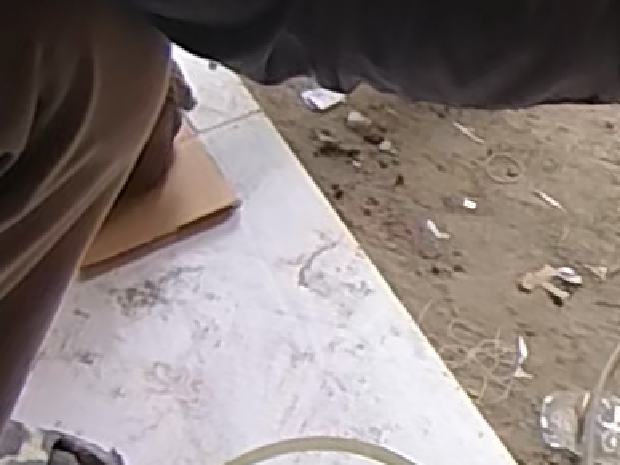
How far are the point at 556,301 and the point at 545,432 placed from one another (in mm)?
147

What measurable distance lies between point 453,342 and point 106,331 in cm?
28.6

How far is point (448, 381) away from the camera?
73.2cm

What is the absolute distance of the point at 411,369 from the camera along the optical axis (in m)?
0.74

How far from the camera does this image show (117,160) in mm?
384

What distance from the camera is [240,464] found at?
0.66 metres

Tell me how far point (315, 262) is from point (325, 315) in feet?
0.17

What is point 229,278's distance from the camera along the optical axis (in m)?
0.80

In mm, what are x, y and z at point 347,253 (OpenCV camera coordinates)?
(32, 18, 815)

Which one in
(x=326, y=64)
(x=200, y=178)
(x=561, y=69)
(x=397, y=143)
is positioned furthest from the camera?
(x=397, y=143)

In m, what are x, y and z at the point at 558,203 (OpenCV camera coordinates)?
(0.247, -0.028, 0.937)

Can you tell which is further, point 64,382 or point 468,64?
point 64,382

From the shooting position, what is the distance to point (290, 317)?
77.4cm

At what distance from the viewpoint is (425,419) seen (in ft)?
2.33

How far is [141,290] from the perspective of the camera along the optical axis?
2.604ft

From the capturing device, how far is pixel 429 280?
0.86m

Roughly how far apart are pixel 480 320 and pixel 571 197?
7.63 inches

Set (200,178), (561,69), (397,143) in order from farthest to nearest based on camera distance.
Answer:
(397,143) → (200,178) → (561,69)

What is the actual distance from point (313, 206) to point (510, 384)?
22.9cm

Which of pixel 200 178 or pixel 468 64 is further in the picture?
pixel 200 178

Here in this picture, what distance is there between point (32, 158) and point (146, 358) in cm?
41.8

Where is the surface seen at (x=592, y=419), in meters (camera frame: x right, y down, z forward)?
(0.229, 0.152, 0.766)

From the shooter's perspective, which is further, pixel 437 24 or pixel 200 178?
pixel 200 178
